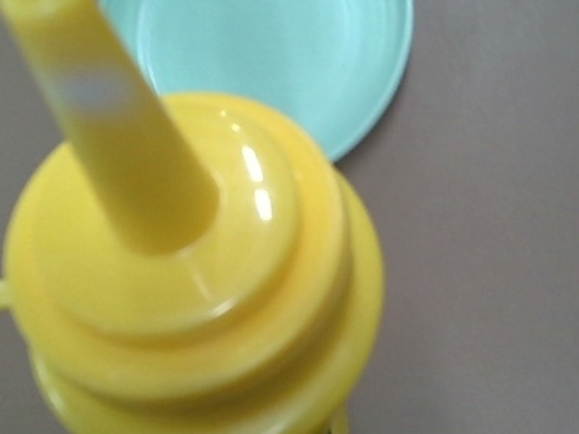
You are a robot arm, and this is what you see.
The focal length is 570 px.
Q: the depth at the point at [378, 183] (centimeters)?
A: 35 cm.
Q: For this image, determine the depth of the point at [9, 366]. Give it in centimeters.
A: 42 cm.
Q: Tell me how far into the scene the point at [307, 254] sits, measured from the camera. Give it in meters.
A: 0.07 m.
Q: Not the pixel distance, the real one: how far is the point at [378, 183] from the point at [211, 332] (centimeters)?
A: 29 cm.
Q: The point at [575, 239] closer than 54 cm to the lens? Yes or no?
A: Yes.
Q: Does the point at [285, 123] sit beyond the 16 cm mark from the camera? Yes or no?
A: No.
